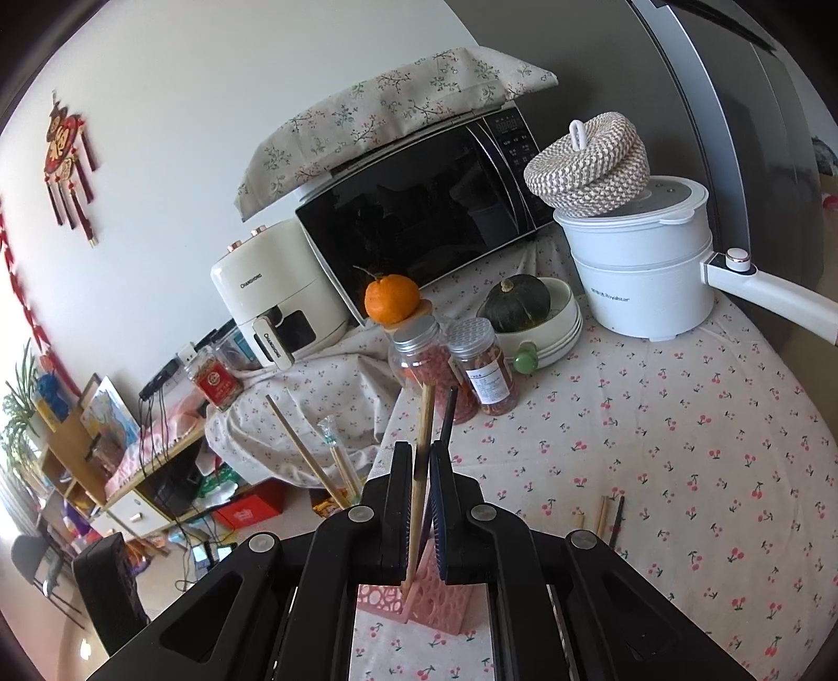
Width-wise, the spice jar @ [472, 341] comes in at 2.0 inches.
The estimated length of the spice jar @ [472, 341] is 5.1 inches.
Of the pair the microwave @ [434, 199] and the spice jar @ [472, 341], the one farther out is the microwave.
When the white electric pot @ [647, 261] and the pink perforated holder @ [434, 604] are compared by distance to the camera, the closer is the pink perforated holder.
